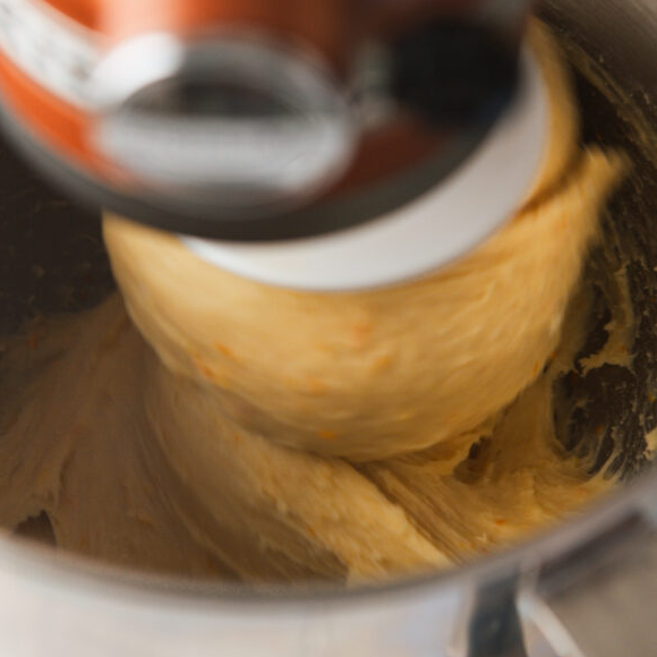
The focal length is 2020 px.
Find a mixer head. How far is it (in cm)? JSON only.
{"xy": [272, 127], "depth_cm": 37.1}
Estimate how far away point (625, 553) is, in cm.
49.4
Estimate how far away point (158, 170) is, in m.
0.383
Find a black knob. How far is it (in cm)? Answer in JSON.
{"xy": [454, 73], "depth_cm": 38.8}
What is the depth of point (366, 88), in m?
0.384
